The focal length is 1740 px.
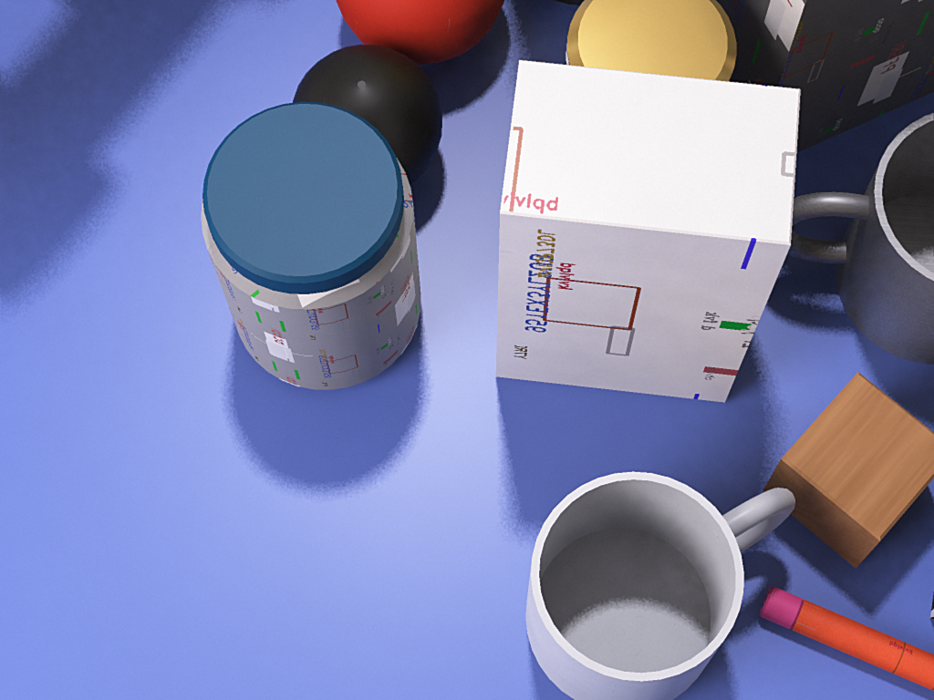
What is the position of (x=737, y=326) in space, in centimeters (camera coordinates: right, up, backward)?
(10.4, 0.9, -66.7)

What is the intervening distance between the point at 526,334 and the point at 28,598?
235mm

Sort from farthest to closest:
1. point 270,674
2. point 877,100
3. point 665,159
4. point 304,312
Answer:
point 877,100 → point 270,674 → point 304,312 → point 665,159

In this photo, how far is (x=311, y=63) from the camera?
810 mm

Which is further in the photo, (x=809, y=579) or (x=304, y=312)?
(x=809, y=579)

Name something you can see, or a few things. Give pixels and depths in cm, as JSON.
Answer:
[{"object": "box", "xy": [640, 227], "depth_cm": 59.4}]

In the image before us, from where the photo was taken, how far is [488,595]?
72.3 centimetres

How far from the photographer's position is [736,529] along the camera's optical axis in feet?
2.171

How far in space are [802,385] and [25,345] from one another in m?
0.339

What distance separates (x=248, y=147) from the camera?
0.661m

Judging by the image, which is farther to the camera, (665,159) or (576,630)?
(576,630)

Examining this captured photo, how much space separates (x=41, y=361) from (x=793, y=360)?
0.328m

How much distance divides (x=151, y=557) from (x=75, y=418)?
0.234 feet

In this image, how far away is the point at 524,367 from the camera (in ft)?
2.428

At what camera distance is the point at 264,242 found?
2.123 feet

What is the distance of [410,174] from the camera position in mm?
751

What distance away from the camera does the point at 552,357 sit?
724 millimetres

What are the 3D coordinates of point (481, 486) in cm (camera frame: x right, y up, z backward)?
(0.6, -5.8, -73.9)
